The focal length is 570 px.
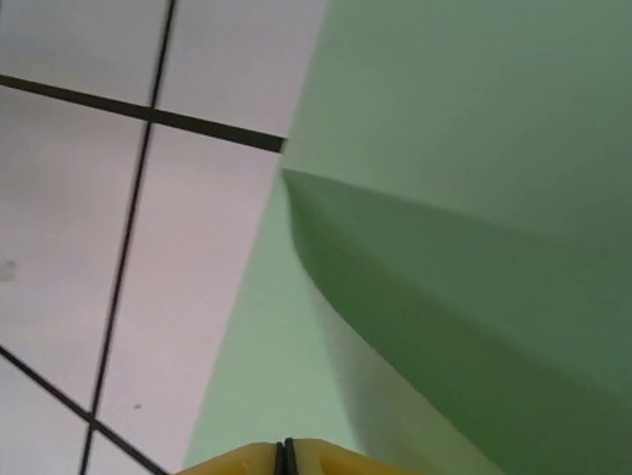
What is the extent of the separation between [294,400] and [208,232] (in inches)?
1.98

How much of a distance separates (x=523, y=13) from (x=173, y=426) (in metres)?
0.134

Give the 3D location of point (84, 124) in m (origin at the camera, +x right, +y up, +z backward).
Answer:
(-0.076, 0.037, -0.183)

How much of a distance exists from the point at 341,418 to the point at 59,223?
0.120m

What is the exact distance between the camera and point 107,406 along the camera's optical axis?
0.175 m

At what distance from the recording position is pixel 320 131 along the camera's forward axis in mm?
135

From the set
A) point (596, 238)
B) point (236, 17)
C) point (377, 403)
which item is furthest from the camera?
point (236, 17)

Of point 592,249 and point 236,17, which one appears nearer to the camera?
point 592,249

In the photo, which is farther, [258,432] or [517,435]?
[258,432]

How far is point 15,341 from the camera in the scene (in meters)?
0.204

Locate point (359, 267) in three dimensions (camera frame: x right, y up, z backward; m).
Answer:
(0.010, -0.007, -0.129)

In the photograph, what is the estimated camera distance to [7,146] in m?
0.208

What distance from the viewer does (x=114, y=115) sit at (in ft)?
0.573

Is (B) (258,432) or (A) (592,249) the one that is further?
(B) (258,432)

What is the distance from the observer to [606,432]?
102mm

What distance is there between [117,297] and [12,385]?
7.2 cm

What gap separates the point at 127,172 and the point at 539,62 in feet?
0.384

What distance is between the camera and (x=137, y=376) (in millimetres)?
167

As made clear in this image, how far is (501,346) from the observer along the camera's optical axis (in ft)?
0.368

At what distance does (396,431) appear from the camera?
0.123 metres

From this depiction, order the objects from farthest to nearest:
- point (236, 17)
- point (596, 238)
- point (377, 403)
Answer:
point (236, 17), point (377, 403), point (596, 238)

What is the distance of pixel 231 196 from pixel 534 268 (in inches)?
3.01

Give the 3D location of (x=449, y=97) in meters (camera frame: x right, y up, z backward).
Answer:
(0.027, 0.028, -0.119)
